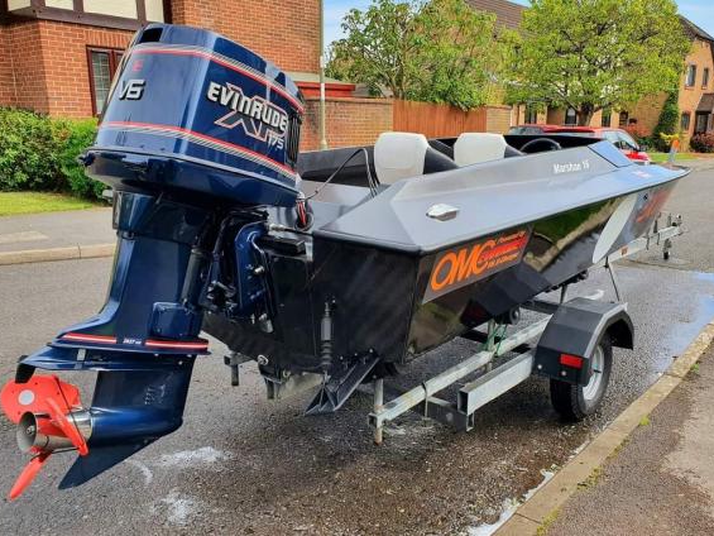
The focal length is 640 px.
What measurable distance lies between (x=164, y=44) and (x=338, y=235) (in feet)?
3.19

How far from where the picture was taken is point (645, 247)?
5.42 metres

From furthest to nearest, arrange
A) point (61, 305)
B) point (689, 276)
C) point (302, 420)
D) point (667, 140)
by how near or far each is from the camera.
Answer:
point (667, 140) > point (689, 276) > point (61, 305) > point (302, 420)

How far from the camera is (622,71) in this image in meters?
22.6

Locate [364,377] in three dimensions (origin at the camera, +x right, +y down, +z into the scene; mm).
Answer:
(32, 460, 2694)

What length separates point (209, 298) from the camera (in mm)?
2500

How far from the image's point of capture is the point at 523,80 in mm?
23851

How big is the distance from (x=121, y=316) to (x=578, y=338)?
243 centimetres

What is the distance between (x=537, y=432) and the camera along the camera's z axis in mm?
3695

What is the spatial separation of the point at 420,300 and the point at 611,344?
6.59 ft

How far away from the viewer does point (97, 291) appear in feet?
20.4

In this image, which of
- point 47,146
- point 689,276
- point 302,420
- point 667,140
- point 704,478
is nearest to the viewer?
point 704,478

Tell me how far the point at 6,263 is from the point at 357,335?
19.8 ft

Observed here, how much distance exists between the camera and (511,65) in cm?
2320

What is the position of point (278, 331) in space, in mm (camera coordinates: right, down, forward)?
(-359, 292, 2928)

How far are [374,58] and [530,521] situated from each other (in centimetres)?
1367

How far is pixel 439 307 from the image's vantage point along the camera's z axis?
271cm

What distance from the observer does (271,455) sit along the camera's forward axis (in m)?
3.37

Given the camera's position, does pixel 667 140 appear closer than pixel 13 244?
No

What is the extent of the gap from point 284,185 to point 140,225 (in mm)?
611

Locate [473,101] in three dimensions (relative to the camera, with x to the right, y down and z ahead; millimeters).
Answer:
(2891, -4134, 15955)

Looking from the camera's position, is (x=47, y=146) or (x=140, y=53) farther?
(x=47, y=146)

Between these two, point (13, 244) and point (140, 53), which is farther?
point (13, 244)
